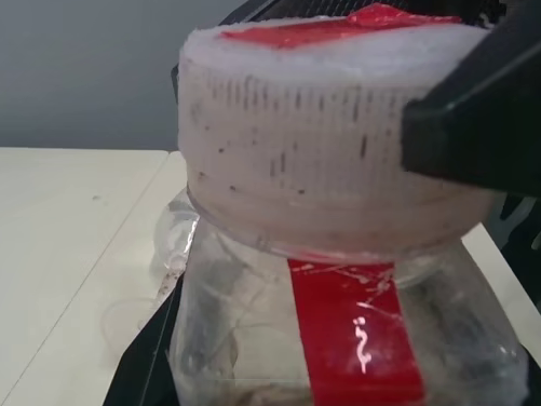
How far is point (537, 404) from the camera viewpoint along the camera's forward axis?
0.063 meters

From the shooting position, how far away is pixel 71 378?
0.945 feet

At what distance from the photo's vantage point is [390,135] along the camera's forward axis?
0.206 feet

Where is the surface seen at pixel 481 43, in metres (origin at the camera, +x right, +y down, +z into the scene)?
(0.031, -0.023, 0.062)

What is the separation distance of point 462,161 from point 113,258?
1.287 ft

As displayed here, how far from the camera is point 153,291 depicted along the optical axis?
1.199ft

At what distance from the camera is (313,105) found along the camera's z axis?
62 mm

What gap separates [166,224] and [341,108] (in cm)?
31.0

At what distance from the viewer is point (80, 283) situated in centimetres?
37.2

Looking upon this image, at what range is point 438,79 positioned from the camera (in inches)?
2.37

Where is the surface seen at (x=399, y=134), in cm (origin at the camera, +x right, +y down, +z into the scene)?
(1.9, -1.0, 6.2)

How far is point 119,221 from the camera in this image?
18.06 inches

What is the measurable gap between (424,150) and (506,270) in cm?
41.3

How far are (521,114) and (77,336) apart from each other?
0.342 m
